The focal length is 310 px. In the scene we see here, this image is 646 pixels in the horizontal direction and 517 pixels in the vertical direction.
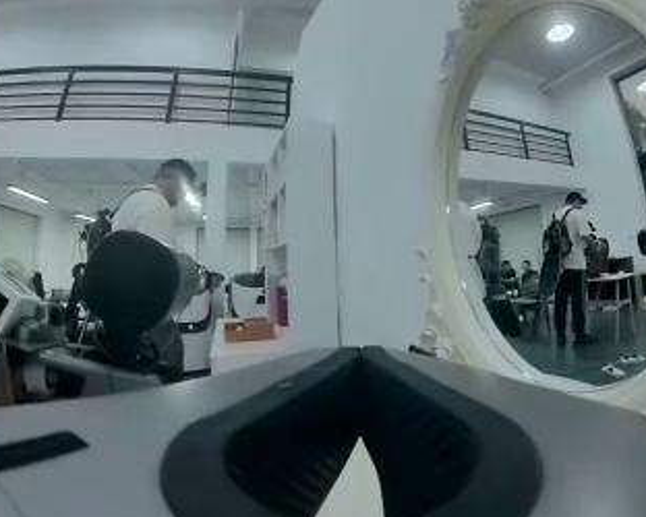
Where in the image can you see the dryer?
[131,286]

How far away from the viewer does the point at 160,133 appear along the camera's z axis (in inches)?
142.28

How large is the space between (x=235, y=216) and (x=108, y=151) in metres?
1.855

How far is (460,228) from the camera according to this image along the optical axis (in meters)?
0.602

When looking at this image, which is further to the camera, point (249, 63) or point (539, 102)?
point (249, 63)

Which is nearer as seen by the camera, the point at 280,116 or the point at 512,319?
the point at 512,319

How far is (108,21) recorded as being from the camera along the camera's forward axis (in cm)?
347.4

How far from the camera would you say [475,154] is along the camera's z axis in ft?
1.809

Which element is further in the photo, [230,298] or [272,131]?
[272,131]

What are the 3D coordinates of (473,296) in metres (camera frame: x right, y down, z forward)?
(0.291, 0.083, 0.575)

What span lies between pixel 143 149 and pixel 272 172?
2.522 metres

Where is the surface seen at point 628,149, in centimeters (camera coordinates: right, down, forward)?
(37.2, -11.7, 25.8)

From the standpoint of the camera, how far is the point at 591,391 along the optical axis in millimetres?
315

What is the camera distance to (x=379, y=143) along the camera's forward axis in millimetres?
1019

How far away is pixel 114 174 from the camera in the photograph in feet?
12.759

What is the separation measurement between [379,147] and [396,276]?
44.9 cm

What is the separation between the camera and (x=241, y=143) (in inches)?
149.34

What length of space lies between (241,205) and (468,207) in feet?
12.578
